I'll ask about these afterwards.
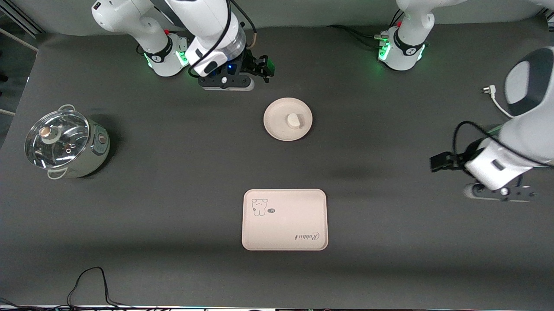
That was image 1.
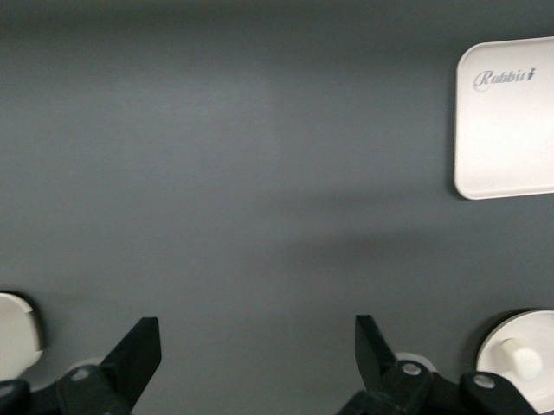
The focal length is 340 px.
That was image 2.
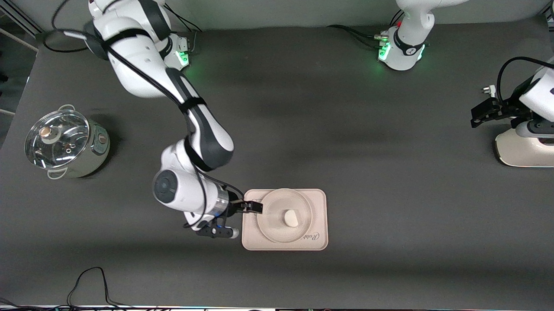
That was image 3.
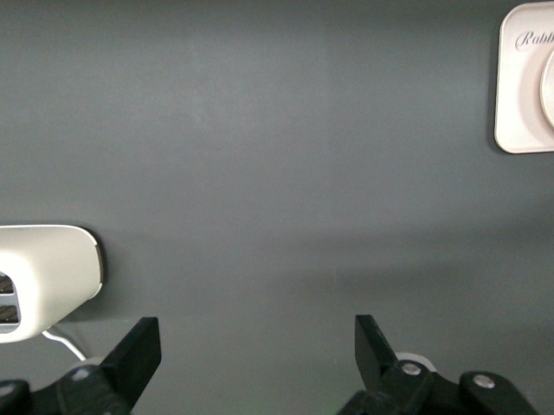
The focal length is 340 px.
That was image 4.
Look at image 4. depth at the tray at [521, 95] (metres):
0.532
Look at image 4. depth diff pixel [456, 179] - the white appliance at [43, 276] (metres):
0.113
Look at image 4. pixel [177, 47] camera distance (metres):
0.527
